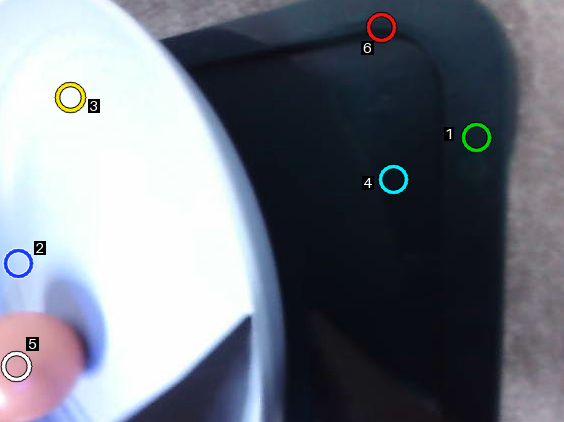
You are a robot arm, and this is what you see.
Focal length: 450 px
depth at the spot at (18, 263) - 0.209 metres
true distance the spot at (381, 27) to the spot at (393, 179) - 0.033 metres
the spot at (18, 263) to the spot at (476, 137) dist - 0.203 metres
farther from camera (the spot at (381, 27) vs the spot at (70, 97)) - The spot at (70, 97)
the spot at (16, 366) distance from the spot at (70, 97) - 0.098 metres
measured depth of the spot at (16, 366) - 0.162 metres
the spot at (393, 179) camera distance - 0.104 metres
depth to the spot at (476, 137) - 0.092 metres
